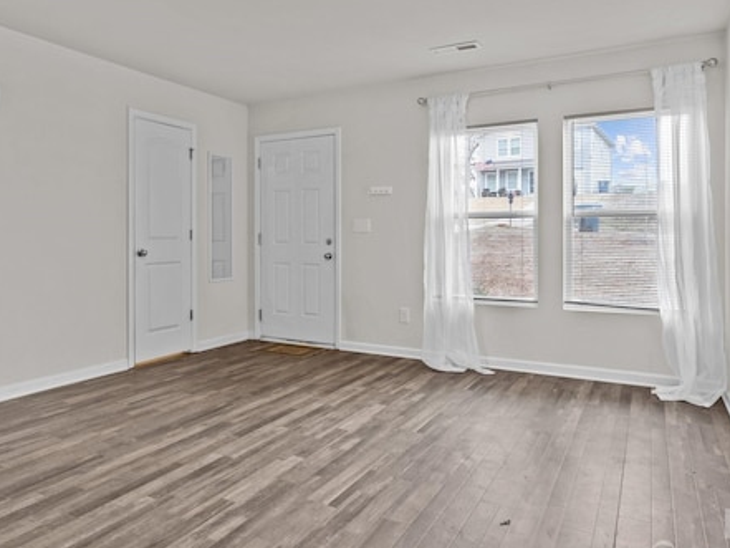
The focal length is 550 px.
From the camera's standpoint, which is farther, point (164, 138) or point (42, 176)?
point (164, 138)

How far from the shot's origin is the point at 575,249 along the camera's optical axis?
4.58 meters

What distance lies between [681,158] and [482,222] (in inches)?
63.9

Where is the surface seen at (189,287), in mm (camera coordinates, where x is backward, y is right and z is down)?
(-5540, -1754, 126)

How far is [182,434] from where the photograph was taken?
3.31m

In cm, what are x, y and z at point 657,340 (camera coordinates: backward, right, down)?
(-429, 227, 51)

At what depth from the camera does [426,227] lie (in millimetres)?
4998

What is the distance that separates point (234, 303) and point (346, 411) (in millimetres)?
2787

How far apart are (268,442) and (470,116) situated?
3309mm

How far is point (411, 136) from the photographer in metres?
5.22

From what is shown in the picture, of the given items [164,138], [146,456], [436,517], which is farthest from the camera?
[164,138]

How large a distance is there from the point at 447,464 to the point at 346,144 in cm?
358

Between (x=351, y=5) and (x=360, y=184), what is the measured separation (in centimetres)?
222

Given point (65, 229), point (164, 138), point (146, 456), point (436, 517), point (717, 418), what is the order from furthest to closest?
point (164, 138)
point (65, 229)
point (717, 418)
point (146, 456)
point (436, 517)

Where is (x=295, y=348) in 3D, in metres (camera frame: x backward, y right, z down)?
(-5.83, -0.73, 0.77)

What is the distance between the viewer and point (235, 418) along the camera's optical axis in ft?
11.8

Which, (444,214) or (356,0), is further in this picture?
(444,214)

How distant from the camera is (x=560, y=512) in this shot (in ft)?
7.85

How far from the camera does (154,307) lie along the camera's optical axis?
5.17 metres

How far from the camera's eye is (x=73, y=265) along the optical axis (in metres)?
4.47

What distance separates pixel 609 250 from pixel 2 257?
462 centimetres

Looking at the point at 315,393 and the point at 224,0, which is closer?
the point at 224,0

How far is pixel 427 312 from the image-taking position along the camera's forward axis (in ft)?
16.5
